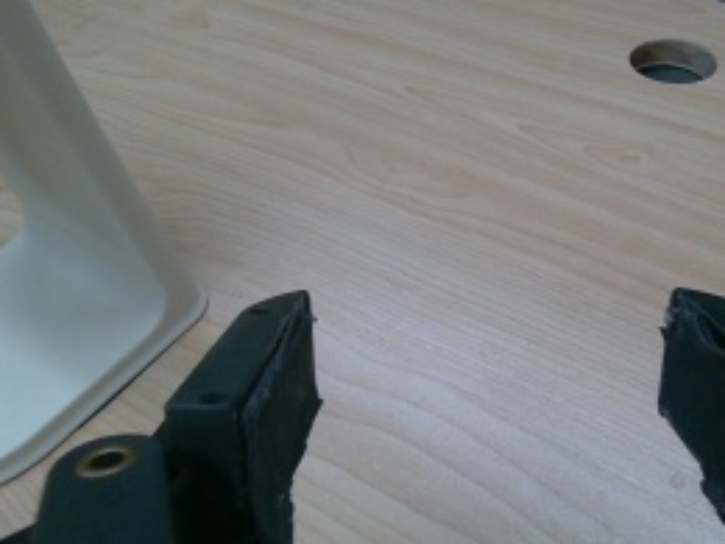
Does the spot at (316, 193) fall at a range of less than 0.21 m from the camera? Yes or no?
No.
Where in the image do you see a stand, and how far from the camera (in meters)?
(54, 308), 0.262 m
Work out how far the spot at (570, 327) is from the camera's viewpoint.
0.229 m.
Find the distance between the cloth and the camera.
No cloth visible.
